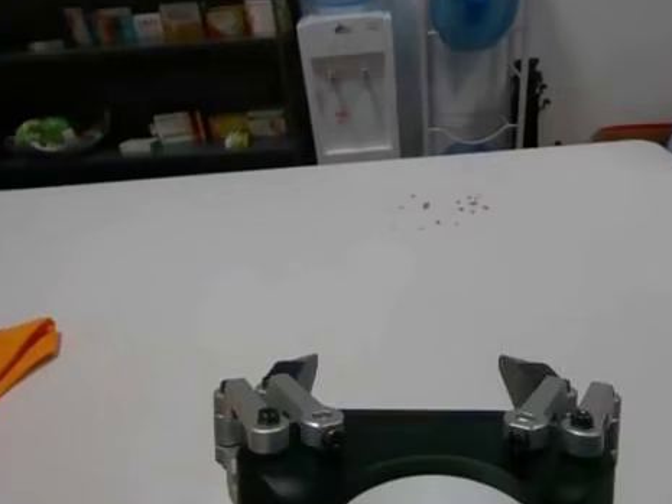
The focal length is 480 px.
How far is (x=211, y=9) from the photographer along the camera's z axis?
177.3 centimetres

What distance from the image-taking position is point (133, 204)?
26.10 inches

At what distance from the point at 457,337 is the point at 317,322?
0.382 ft

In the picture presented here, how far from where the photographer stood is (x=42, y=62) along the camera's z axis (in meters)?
1.988

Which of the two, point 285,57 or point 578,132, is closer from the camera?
point 285,57

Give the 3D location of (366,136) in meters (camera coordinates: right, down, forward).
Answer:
(0.107, -0.396, 1.642)

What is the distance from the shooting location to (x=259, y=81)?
6.335ft

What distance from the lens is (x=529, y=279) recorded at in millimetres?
409

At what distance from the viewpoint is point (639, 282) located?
1.256ft

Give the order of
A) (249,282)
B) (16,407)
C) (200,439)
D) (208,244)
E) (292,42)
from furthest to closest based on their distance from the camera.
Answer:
(292,42) > (208,244) > (249,282) > (16,407) > (200,439)

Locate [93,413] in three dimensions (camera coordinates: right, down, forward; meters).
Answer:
(-0.170, 0.114, 0.355)

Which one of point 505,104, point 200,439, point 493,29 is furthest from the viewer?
point 505,104

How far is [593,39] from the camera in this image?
5.566 ft

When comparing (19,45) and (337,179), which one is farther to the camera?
(19,45)

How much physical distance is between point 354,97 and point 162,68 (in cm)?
85.0

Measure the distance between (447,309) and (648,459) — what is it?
17.7 centimetres

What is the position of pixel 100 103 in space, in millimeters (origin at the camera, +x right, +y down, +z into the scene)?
(-947, -602, 2046)

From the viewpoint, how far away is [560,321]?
0.360 meters

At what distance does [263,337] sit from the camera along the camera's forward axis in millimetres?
396

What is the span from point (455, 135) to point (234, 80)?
2.974ft

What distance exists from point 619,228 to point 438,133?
140.2 cm

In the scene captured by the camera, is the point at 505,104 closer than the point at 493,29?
No
